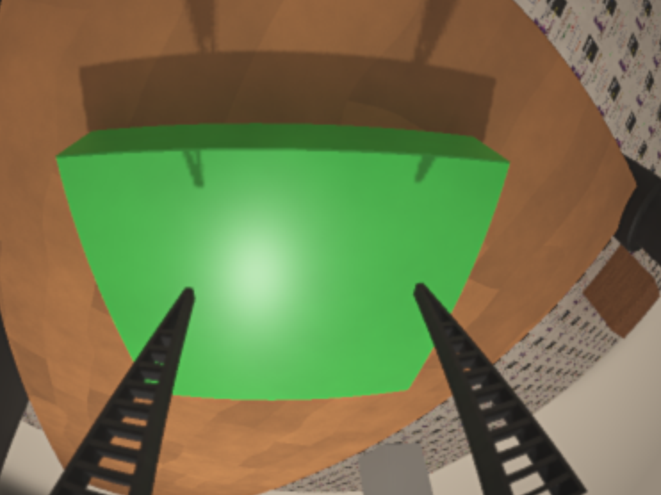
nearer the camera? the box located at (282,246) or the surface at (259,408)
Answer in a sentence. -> The box located at (282,246) is in front.
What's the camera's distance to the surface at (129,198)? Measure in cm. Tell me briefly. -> 12.7 centimetres or so.
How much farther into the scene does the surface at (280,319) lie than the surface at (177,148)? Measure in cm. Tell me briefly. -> About 6.8 centimetres further away.
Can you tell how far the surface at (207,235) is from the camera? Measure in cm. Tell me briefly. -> Roughly 14.6 centimetres from the viewpoint.
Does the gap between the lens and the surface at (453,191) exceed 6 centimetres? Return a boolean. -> True
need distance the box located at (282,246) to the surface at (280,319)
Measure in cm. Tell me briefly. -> Roughly 5.3 centimetres in a straight line.
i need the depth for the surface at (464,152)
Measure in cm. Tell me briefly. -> Maybe 14.9 centimetres.
